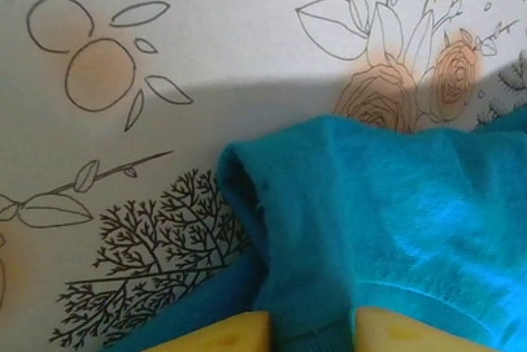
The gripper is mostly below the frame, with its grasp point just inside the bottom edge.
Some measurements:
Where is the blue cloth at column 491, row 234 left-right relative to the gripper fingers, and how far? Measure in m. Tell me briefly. Roughly 0.051 meters right for the blue cloth.
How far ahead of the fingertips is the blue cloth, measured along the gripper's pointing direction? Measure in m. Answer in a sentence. I'd say 0.049 meters.
